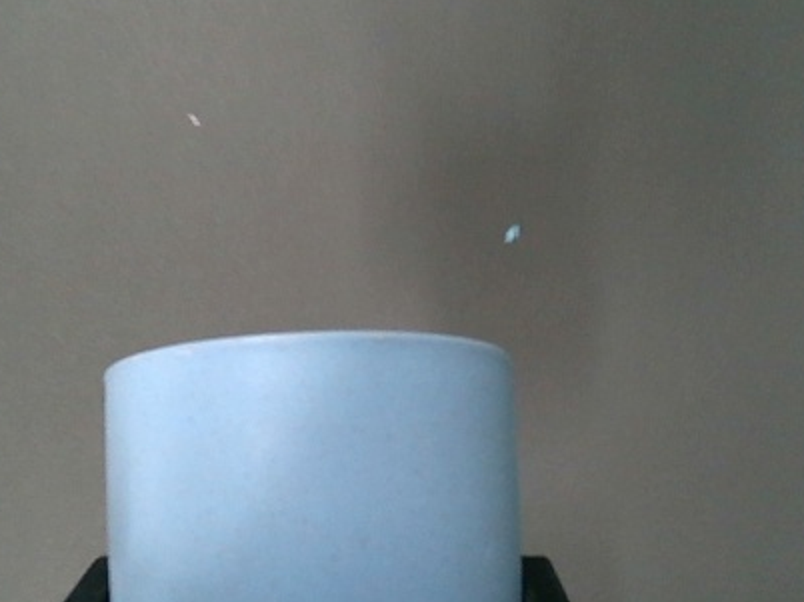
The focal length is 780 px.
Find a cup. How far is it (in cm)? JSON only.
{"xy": [311, 489], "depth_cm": 10.7}
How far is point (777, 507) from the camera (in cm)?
34.2
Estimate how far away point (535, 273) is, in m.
0.344
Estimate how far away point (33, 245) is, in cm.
34.5
